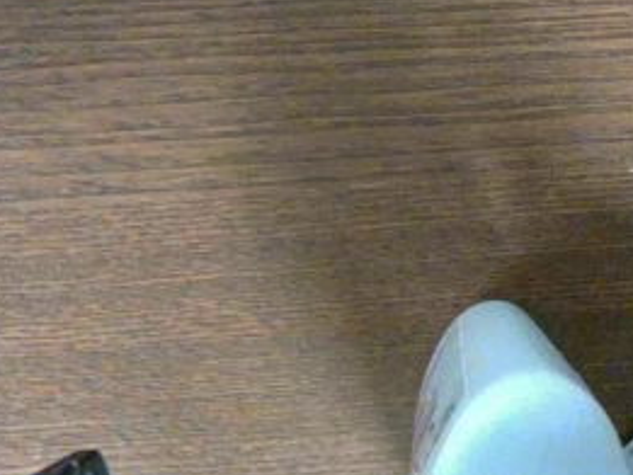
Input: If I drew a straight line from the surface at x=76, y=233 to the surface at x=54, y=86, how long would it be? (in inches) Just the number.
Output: 1.4
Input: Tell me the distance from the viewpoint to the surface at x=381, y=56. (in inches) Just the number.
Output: 7.7
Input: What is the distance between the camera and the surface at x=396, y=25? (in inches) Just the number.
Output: 7.6
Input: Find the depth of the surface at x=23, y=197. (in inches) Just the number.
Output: 8.3
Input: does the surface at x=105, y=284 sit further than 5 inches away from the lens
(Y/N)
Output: Y.
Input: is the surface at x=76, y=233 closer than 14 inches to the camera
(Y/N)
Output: Y.
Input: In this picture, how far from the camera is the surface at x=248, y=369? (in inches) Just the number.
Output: 8.0
